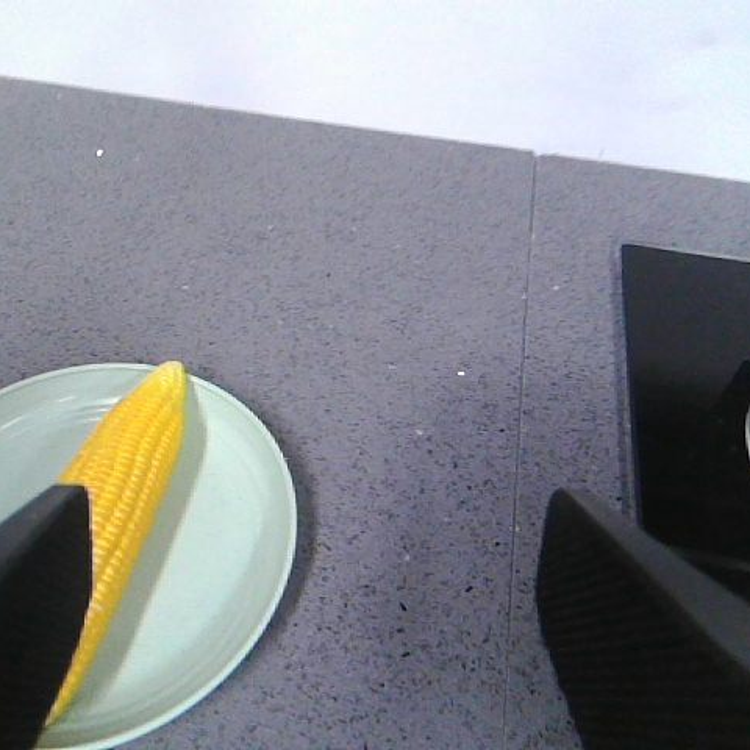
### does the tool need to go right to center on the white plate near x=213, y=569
no

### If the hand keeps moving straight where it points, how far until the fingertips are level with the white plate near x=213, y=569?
The gripper's remaining advance to be level with the white plate near x=213, y=569 is 20.1 centimetres.

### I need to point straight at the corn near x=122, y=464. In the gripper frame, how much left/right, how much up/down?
The sideways and vertical offset from the gripper's axis to the corn near x=122, y=464 is 8.7 centimetres to the left and 10.3 centimetres down.

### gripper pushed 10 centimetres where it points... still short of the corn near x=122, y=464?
yes

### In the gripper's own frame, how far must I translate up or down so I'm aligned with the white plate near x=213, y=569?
The up/down move of the end effector in its own frame that lines it up with the white plate near x=213, y=569 is 15.4 centimetres down.

